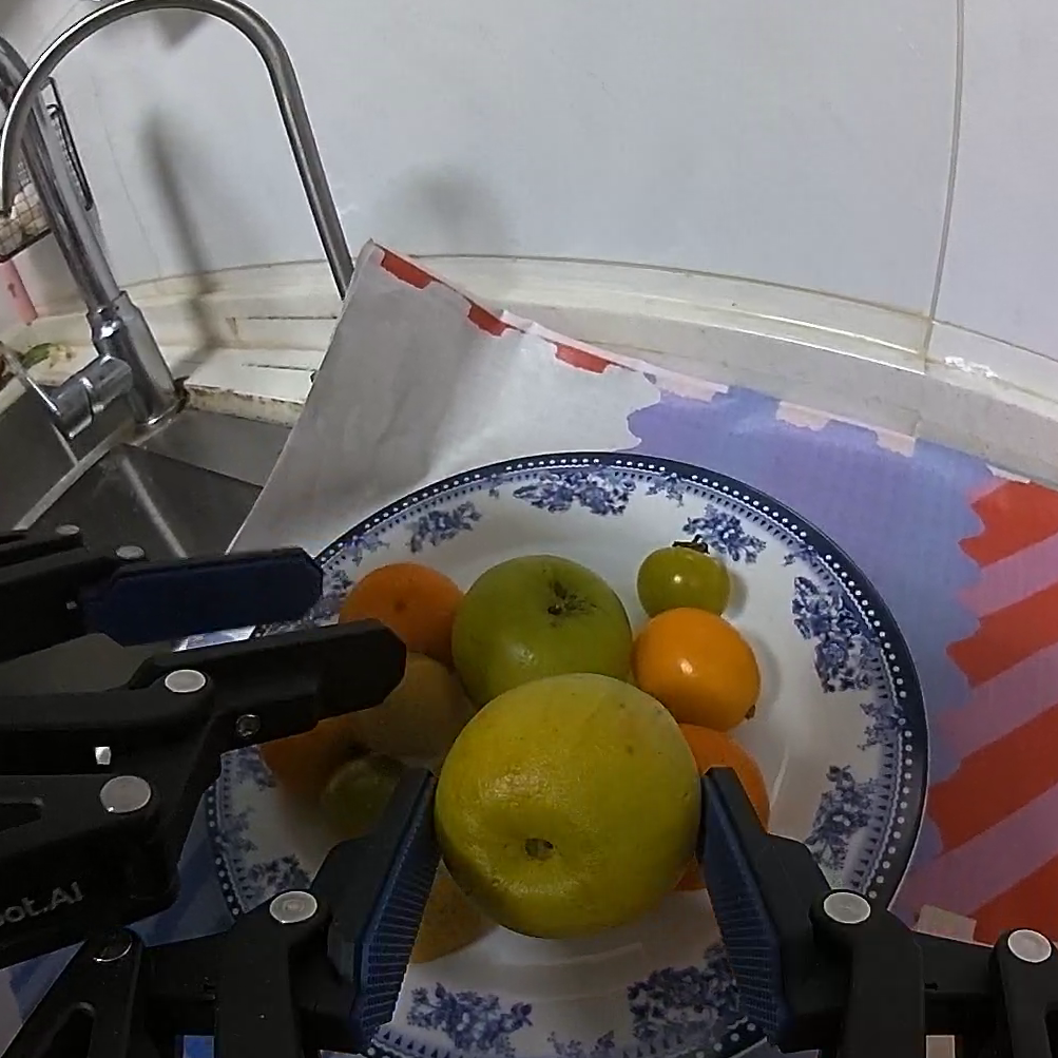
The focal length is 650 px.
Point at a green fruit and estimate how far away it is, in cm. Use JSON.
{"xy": [538, 617], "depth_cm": 16.5}
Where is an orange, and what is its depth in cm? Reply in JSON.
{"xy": [696, 665], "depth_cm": 16.8}
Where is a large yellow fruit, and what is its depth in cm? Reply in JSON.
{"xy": [568, 793], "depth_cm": 9.5}
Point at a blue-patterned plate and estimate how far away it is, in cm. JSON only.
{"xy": [515, 1017], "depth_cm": 13.1}
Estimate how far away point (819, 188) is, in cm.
20.1
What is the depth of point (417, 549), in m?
0.236
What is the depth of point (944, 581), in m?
0.208
